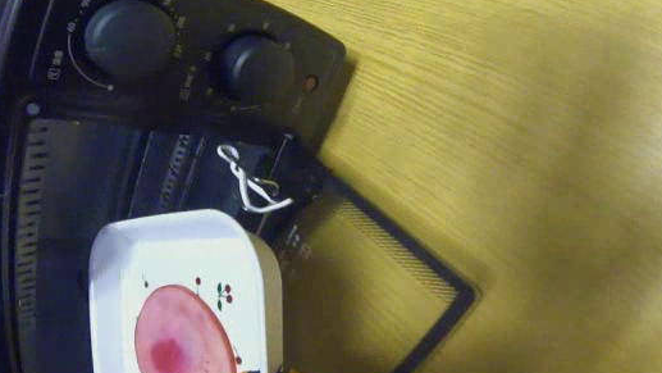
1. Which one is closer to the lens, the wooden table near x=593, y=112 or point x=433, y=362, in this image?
wooden table near x=593, y=112
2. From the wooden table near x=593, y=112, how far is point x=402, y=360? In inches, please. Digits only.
7.5
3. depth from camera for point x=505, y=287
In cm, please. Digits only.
19.9
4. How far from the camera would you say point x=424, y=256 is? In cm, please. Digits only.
22.7
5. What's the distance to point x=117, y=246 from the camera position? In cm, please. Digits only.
21.1
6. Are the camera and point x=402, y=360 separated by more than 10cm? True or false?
True.
